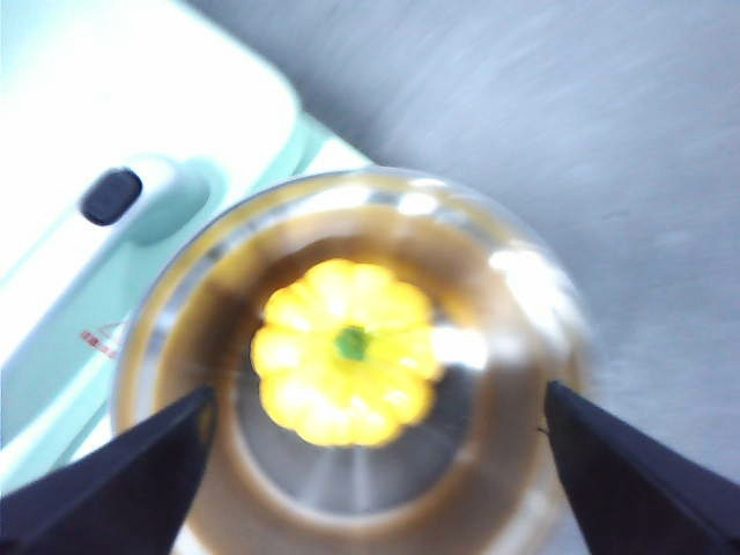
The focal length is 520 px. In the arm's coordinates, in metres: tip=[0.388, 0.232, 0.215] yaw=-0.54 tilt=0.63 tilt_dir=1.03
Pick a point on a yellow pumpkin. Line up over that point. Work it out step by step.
Yellow pumpkin: pixel (345, 350)
Going straight down, the gripper lands at: (380, 405)
Error right in the picture ≈ -0.014 m
Error up in the picture ≈ 0.020 m
Picture right, in the arm's axes = (cos(yaw), sin(yaw)) = (cos(-0.54), sin(-0.54)) = (0.858, -0.514)
Picture up, in the arm's axes = (-sin(yaw), cos(yaw)) = (0.514, 0.858)
Move = error right × picture right + error up × picture up = -0.014 × (0.858, -0.514) + 0.020 × (0.514, 0.858) = (-0.002, 0.024) m
Goal = tip + move = (0.388, 0.232) + (-0.002, 0.024) = (0.386, 0.256) m
Length of the move = √((-0.002)² + 0.024²) = 0.024 m
Lined up before the move (within 0.02 m)? 0.024 ≥ 0.02, so no
